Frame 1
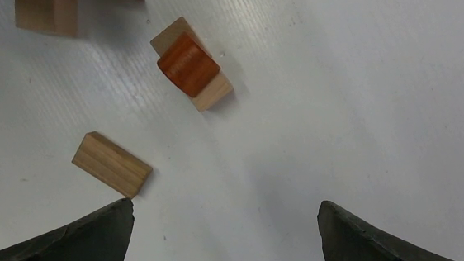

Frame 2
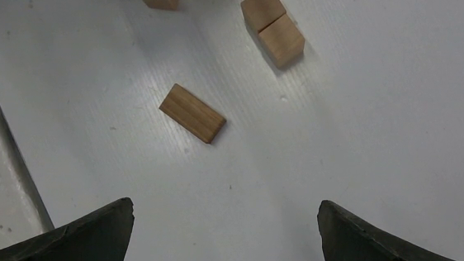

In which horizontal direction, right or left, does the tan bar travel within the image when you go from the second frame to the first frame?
left
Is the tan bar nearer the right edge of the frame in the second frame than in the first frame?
yes
